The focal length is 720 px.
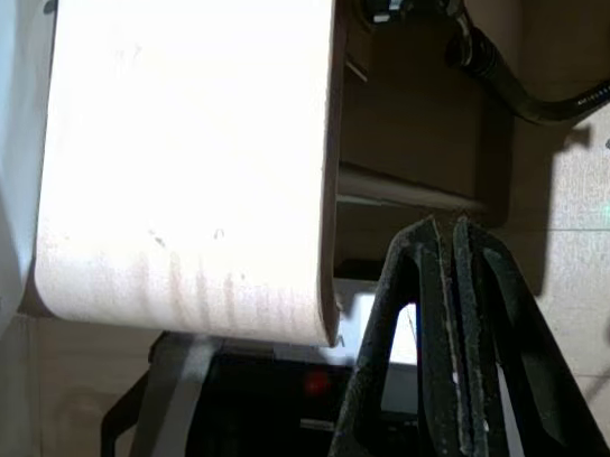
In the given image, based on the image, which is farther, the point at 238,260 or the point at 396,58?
the point at 396,58

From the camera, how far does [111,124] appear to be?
1.013 feet

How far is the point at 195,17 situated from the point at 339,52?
0.06 m

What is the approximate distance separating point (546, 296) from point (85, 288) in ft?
2.52

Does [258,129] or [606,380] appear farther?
[606,380]

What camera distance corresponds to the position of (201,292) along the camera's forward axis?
0.984 ft

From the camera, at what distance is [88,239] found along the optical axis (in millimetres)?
314

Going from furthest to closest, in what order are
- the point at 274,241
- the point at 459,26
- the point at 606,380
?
the point at 606,380 > the point at 459,26 > the point at 274,241

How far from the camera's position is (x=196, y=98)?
0.29m

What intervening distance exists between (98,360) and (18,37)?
0.98 meters

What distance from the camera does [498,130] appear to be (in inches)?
38.15

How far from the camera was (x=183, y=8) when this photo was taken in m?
0.30

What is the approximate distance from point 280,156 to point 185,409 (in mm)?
652

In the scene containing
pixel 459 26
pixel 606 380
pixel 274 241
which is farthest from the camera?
pixel 606 380

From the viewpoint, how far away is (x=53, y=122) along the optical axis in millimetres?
318

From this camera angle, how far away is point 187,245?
0.30 m

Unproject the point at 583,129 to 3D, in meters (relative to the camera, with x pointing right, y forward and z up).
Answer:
(0.370, 0.932, 0.132)

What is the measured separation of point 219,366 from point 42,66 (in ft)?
1.95

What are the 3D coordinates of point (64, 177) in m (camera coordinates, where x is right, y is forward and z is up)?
(-0.099, 0.317, 0.021)

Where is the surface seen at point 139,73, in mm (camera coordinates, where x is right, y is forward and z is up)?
(-65, 304, 62)

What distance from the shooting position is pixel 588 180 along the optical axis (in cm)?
93.3

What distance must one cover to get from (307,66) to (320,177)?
0.139ft

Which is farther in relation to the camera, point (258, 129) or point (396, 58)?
point (396, 58)
